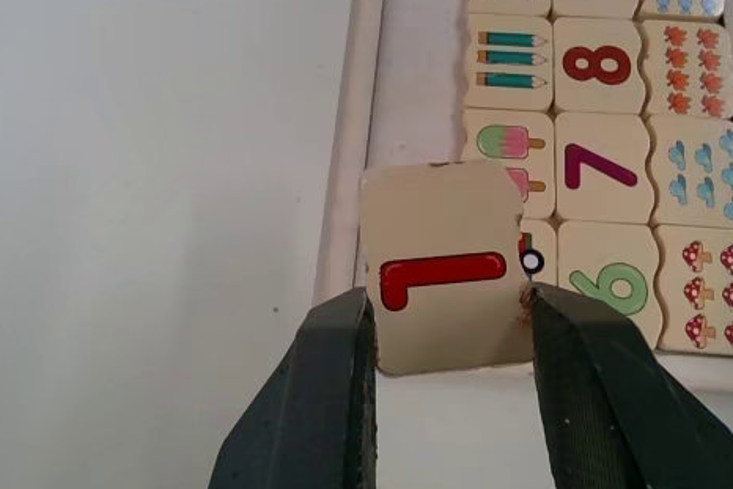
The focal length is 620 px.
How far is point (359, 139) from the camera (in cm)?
18.9
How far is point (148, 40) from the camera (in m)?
0.205
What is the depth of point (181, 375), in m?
0.167
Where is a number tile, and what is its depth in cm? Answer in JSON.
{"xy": [604, 186], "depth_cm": 18.0}
